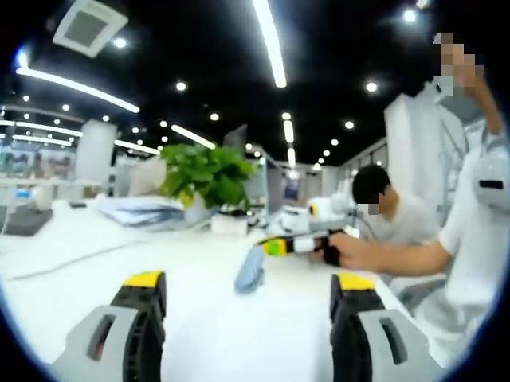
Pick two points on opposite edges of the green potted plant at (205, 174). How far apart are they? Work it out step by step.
Actual size ≈ 18.6 cm
Endpoints: (203, 209), (208, 149)
Apparent size = sqrt((208 - 203)^2 + (209 - 149)^2) = 60 px
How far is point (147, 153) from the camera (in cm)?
484.0
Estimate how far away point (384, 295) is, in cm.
16.9
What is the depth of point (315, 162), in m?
5.663
